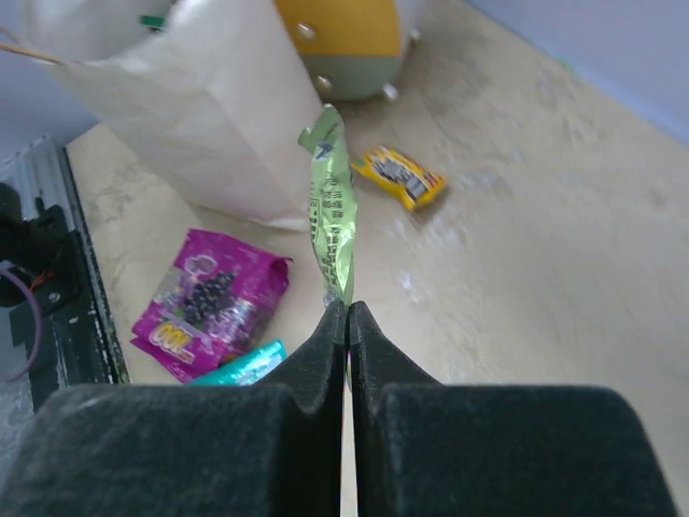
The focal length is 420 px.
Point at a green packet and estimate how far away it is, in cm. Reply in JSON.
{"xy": [334, 201], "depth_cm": 14.0}
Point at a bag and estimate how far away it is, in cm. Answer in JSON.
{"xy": [211, 97], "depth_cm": 35.4}
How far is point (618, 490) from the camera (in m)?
0.03
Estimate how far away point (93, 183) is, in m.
0.72
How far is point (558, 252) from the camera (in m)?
0.46
